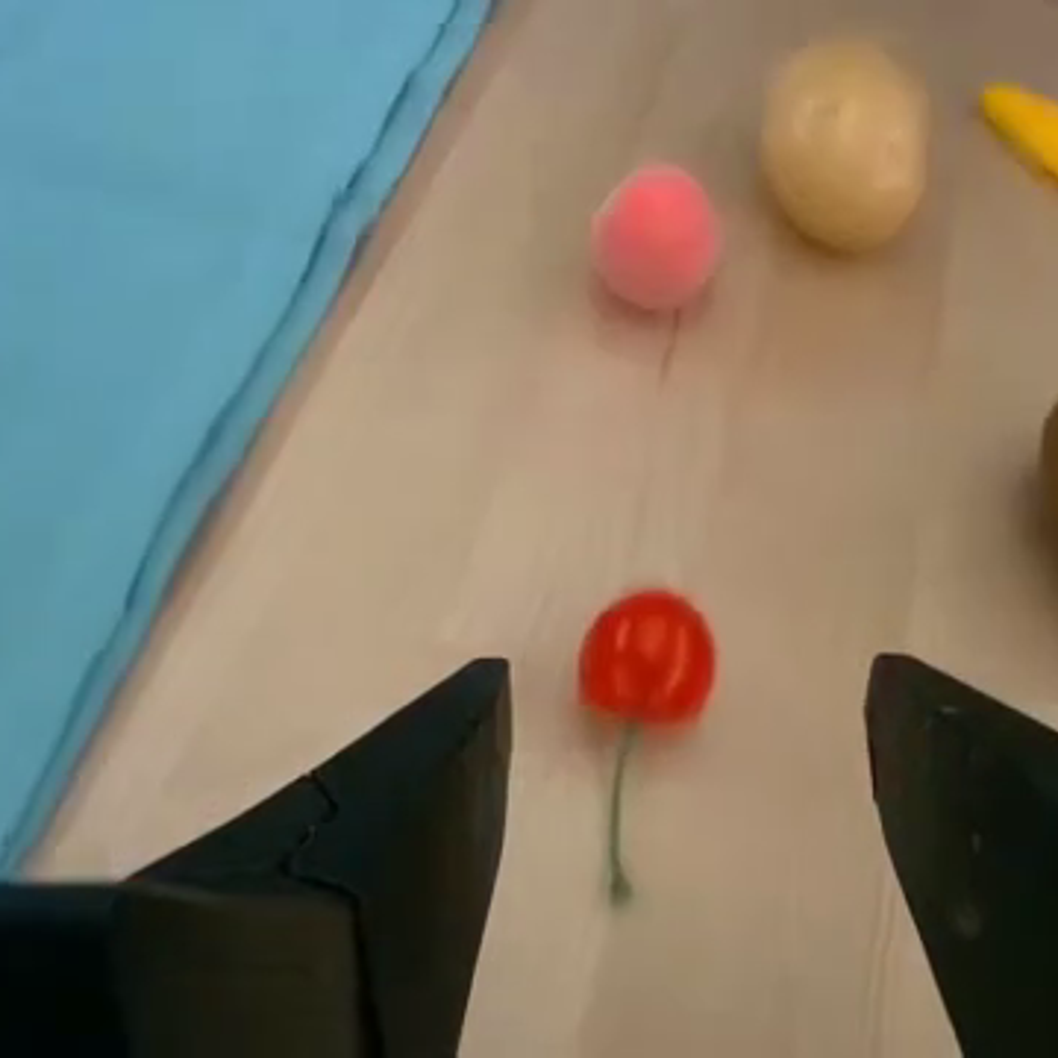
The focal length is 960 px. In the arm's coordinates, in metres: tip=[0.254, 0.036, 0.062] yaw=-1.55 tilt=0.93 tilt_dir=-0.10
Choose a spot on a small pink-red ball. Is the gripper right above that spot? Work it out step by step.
Small pink-red ball: at (653, 224)
Going straight down, the gripper lands at: (579, 861)
Error right in the image ≈ 0.012 m
Error up in the image ≈ 0.134 m
Image right, in the arm's axes = (cos(yaw), sin(yaw)) = (cos(-1.55), sin(-1.55)) = (0.021, -1.000)
Image up, in the arm's axes = (-sin(yaw), cos(yaw)) = (1.000, 0.021)
Move = error right * image right + error up * image up = 0.012 * (0.021, -1.000) + 0.134 * (1.000, 0.021) = (0.134, -0.009) m
New position = tip + move = (0.254, 0.036) + (0.134, -0.009) = (0.388, 0.027) m
Distance to move = sqrt(0.134^2 + (-0.009)^2) = 0.134 m
Lined up (within 0.02 m)? 0.134 >= 0.02, so no
